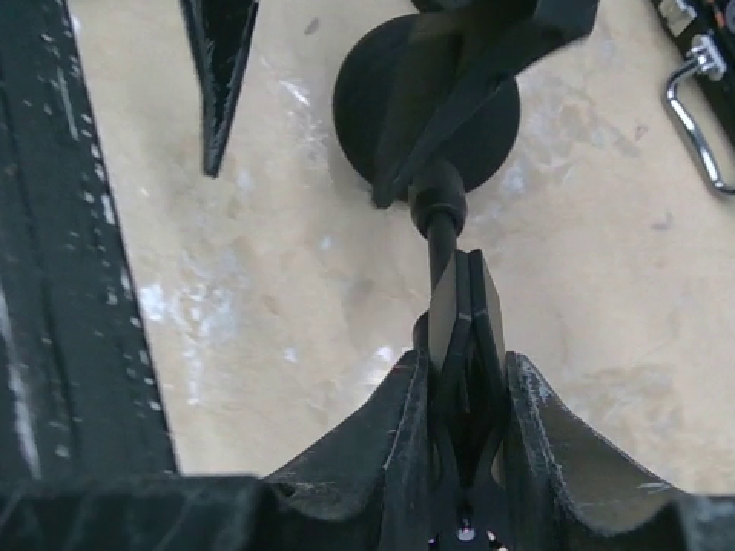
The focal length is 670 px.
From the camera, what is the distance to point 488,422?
0.119 m

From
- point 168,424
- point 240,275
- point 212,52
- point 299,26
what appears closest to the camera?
point 212,52

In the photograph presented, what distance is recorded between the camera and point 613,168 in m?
0.446

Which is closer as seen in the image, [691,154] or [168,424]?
[168,424]

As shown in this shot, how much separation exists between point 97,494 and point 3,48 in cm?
46.0

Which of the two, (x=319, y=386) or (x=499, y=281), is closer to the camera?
(x=319, y=386)

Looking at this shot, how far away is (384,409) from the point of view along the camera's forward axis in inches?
4.23

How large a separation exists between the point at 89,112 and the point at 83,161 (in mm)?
32

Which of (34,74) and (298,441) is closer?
(298,441)

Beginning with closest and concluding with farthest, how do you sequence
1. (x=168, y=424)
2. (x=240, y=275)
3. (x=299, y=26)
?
(x=168, y=424) < (x=240, y=275) < (x=299, y=26)

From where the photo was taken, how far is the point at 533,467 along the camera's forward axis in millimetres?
83

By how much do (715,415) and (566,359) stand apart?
10.8 cm

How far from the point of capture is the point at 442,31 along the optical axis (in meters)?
0.240

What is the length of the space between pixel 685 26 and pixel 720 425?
284 mm

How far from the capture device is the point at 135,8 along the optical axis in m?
0.447

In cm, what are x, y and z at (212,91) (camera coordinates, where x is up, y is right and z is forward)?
(6.0, -4.9, 22.7)

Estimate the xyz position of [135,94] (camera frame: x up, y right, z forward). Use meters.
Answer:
(0.109, -0.137, 0.430)

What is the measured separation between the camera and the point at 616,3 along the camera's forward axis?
0.485 m

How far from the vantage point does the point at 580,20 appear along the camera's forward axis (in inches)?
7.52

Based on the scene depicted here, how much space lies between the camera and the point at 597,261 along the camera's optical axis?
42.6cm

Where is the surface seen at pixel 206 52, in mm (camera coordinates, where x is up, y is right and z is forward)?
(68, -49, 216)

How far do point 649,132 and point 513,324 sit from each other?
181mm

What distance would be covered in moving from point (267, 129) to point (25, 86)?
0.137 meters
